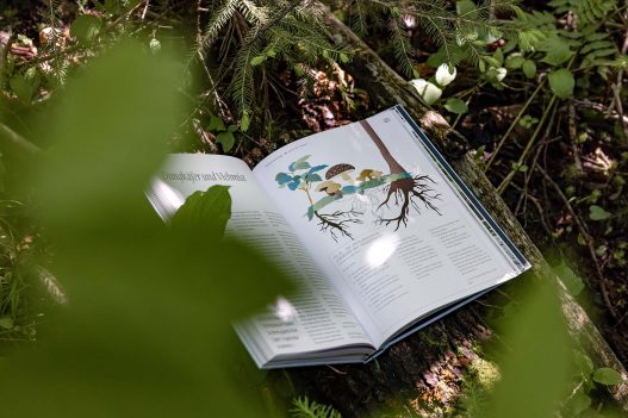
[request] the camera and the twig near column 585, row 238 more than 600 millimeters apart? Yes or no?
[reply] Yes.
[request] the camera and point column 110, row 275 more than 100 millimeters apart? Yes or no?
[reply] Yes.
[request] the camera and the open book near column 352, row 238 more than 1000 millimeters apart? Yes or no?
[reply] No.
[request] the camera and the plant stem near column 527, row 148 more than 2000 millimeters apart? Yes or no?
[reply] No.
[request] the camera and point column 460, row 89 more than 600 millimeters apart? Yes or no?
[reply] Yes.
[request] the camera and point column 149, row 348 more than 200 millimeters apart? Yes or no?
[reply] Yes.
